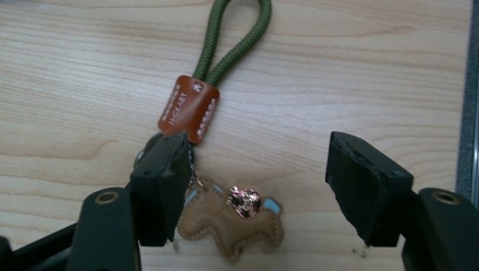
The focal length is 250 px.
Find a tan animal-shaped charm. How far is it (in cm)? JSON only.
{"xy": [240, 220], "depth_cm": 13.0}
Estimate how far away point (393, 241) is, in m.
0.073
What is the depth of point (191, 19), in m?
0.145
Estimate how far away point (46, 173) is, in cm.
13.7
